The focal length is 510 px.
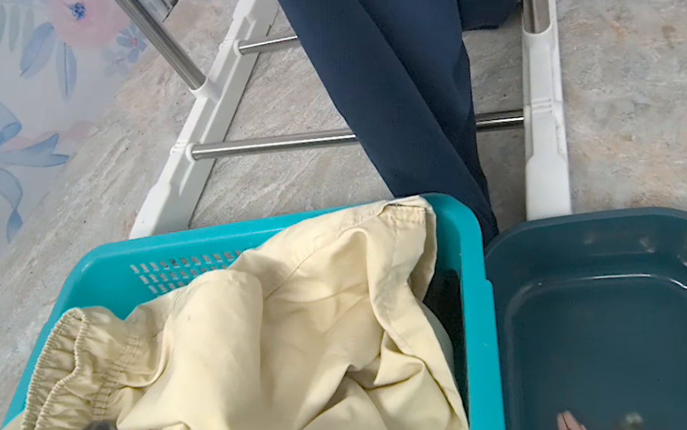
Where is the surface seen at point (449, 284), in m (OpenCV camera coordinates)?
(0.072, 0.043, 0.348)

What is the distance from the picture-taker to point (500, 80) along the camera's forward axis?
508 millimetres

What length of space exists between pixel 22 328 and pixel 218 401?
1.421 ft

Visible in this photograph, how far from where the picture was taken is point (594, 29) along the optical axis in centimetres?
49.2

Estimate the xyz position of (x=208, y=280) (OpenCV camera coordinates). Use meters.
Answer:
(-0.085, 0.037, 0.337)

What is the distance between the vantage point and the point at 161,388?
32.5cm

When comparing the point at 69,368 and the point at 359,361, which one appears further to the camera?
the point at 69,368

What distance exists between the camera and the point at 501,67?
1.692ft

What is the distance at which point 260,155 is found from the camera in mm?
593

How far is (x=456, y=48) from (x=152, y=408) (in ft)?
0.926

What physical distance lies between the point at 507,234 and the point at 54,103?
2.386ft

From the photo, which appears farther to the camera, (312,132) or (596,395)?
(312,132)

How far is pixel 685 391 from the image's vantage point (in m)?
0.323

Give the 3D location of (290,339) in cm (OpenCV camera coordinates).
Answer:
(-3.4, 7.3, 34.4)

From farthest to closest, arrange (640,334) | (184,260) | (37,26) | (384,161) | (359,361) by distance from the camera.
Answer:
(37,26) → (184,260) → (640,334) → (359,361) → (384,161)

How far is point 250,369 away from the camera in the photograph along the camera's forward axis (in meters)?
0.312

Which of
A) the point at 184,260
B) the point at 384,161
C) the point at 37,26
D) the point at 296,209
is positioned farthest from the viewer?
the point at 37,26

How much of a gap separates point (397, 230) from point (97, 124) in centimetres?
61.2

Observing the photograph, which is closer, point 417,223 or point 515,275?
point 417,223

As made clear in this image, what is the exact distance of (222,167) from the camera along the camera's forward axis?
0.610 metres

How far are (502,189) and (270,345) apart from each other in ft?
0.785

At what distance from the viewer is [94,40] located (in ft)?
2.717

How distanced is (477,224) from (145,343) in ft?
0.803
